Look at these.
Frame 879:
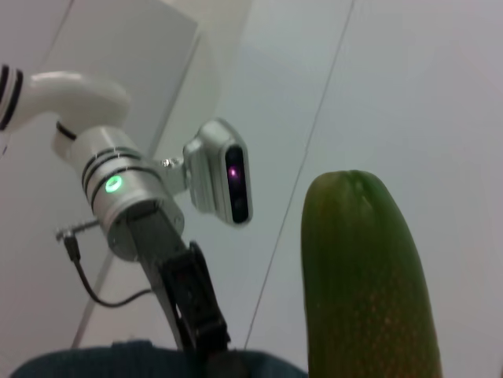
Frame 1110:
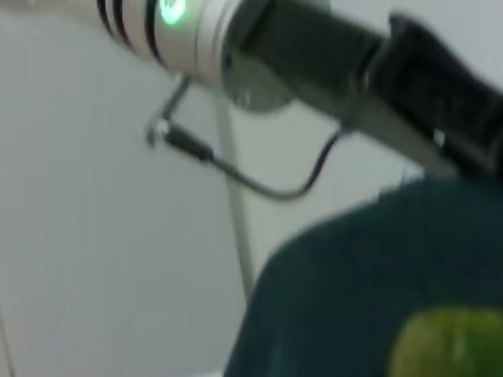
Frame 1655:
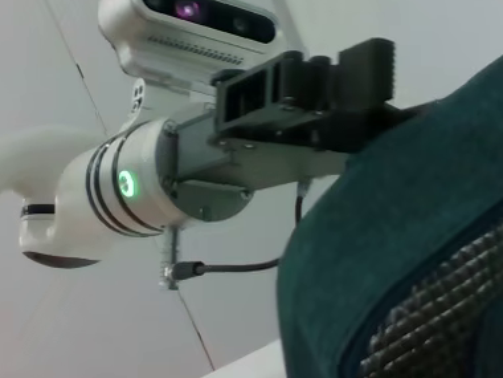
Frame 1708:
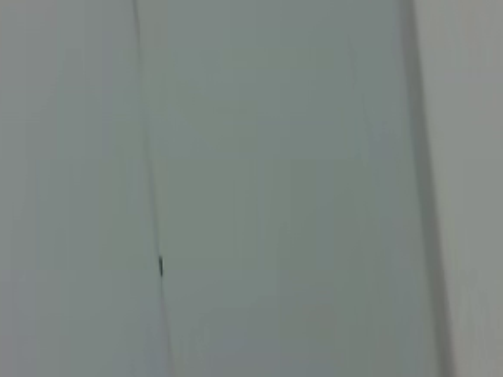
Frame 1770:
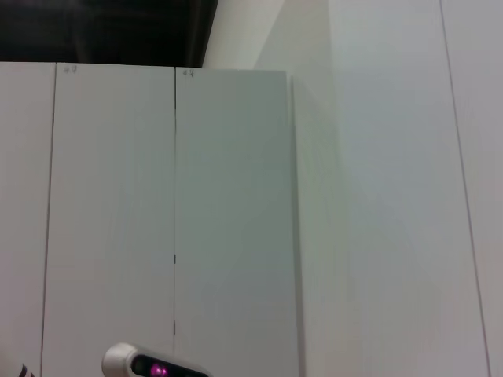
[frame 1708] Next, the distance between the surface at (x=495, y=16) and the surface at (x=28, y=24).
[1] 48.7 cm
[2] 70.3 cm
2
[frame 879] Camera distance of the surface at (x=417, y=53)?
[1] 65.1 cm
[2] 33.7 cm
1
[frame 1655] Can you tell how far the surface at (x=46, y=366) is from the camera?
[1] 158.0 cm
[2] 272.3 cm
1
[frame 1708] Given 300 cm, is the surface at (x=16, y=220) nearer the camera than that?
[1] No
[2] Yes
2
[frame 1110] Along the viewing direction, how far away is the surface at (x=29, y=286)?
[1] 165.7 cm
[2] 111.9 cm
1
